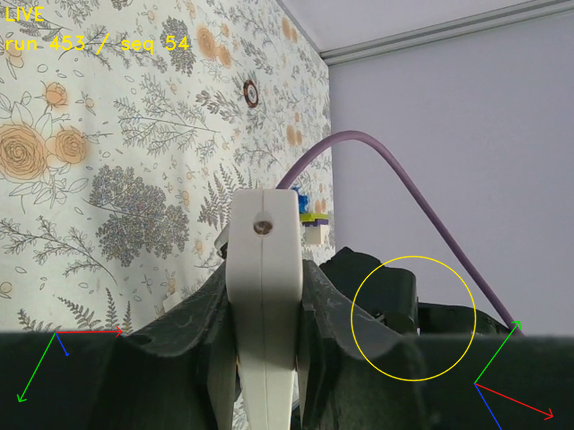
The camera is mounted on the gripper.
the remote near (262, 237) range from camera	11.0 cm
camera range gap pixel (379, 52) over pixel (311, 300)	81.3 cm
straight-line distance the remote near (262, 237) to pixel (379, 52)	92.2 cm
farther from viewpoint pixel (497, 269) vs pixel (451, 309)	pixel (497, 269)
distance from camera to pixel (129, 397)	3.9 cm
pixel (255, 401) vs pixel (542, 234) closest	pixel (255, 401)
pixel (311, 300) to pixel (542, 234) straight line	82.9 cm
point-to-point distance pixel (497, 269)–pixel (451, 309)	58.2 cm
